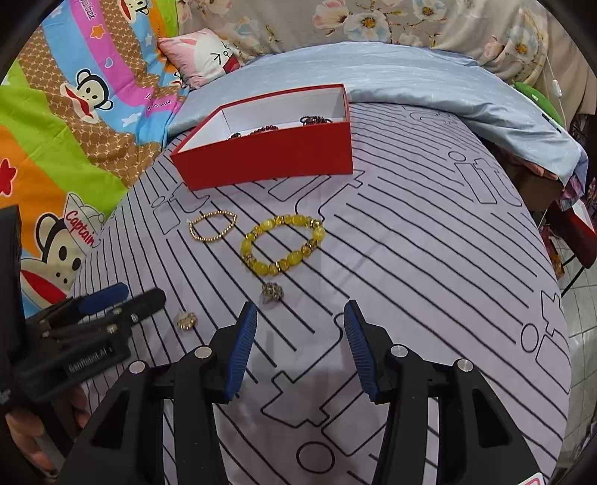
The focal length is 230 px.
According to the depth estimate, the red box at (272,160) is 24.7 centimeters from the camera.
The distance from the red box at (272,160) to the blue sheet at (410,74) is 51.7 centimeters.
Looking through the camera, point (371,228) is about 20.2 centimeters away.
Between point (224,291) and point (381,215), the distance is 16.0 centimeters.
